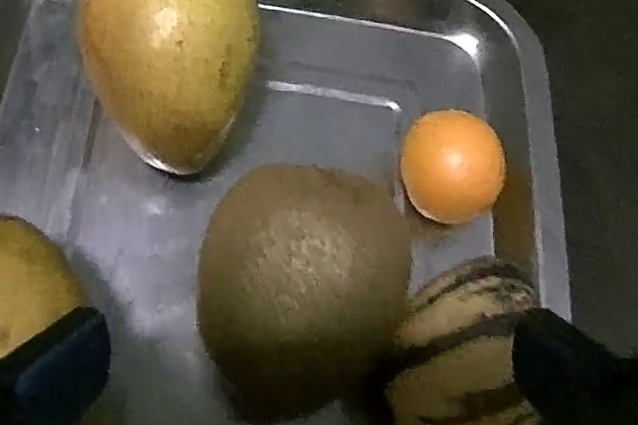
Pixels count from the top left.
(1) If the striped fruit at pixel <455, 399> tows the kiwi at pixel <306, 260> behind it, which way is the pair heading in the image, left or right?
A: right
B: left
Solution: A: right
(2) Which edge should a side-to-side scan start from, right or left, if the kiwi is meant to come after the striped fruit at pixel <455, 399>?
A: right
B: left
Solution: A: right
